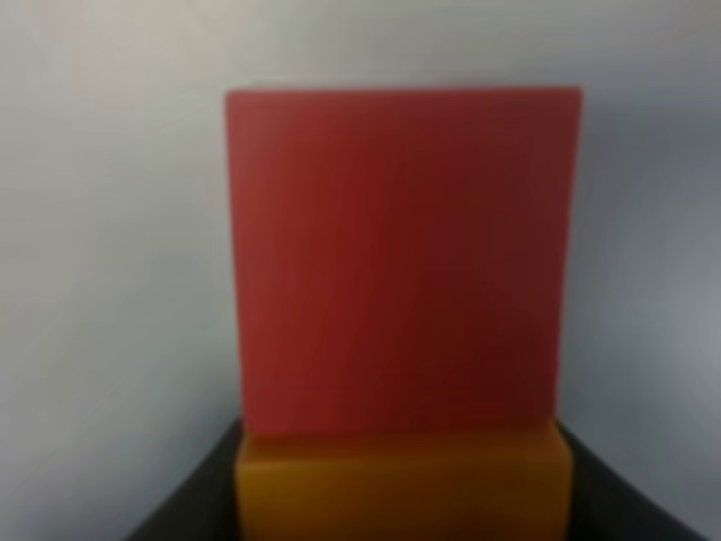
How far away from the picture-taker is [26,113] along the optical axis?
0.423 ft

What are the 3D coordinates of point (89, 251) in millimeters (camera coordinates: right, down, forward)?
(-54, -4, 136)

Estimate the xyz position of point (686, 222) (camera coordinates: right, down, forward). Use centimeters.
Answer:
(6.7, -1.0, 14.4)

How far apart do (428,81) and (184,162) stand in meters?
0.050

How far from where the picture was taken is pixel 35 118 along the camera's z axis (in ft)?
0.424

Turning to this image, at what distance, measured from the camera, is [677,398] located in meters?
0.153

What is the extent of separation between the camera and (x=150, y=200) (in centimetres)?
13.4

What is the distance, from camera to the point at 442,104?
95 millimetres

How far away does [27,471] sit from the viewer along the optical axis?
0.146 meters

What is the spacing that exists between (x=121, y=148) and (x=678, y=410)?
130 millimetres

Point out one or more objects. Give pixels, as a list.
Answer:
- red block (402, 258)
- orange block (399, 490)

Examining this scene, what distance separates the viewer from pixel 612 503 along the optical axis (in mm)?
107

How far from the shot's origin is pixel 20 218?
5.25 inches

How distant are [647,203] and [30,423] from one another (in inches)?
5.30
